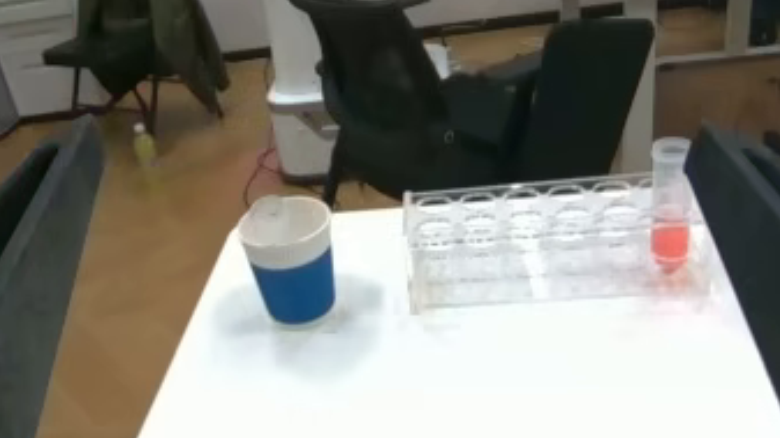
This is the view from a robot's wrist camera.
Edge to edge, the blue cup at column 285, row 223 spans 64 millimeters.
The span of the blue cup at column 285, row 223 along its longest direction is 106 millimeters.
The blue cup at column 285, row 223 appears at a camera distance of 626 millimeters.
